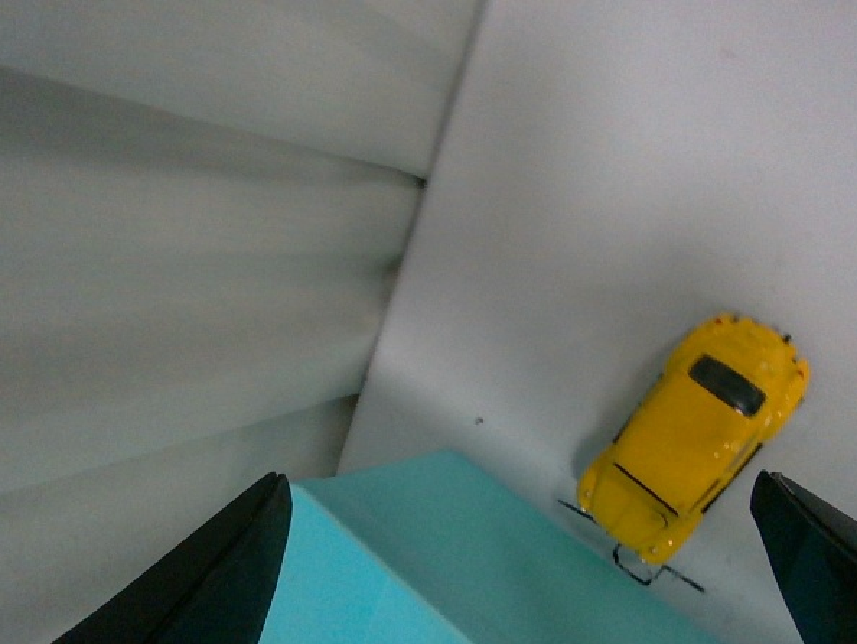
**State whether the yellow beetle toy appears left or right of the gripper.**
Right.

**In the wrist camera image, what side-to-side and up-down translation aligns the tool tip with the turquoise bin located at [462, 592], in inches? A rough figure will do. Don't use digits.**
Left zero inches and down four inches.

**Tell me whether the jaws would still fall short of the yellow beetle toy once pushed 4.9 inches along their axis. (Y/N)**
N.

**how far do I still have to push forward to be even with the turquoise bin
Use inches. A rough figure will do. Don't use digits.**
Two inches.

